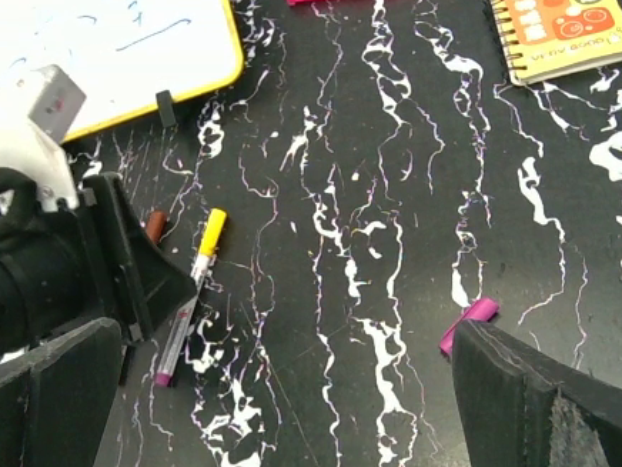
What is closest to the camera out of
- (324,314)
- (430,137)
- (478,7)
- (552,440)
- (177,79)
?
(552,440)

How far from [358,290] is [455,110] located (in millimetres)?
155

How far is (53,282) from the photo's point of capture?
0.278 metres

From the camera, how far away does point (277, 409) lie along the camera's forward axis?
35.4 centimetres

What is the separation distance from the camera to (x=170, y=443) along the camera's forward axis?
0.369 m

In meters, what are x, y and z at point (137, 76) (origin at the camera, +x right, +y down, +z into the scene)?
(-0.154, -0.139, 0.506)

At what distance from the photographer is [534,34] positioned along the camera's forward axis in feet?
1.353

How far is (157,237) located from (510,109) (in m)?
0.287

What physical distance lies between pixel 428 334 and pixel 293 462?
11.4 cm

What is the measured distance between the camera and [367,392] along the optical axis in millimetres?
339

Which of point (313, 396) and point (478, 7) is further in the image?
point (478, 7)

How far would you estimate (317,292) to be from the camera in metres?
0.386

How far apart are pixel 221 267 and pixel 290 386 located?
11.3 cm

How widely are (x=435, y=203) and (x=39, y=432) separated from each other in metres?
0.322

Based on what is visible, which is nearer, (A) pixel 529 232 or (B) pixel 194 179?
(A) pixel 529 232

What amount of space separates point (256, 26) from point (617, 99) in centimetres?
33.1

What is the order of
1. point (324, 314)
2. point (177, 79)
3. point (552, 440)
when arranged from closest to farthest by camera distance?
point (552, 440) < point (324, 314) < point (177, 79)

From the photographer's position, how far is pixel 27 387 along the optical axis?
9.7 centimetres

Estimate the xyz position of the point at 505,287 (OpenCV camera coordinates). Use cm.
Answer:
(11.9, 3.3, 34.1)

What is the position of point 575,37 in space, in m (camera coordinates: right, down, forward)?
(0.186, -0.137, 0.399)

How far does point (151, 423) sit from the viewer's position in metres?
0.381

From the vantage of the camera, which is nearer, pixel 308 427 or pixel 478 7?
pixel 308 427

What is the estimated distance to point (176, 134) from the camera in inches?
20.38
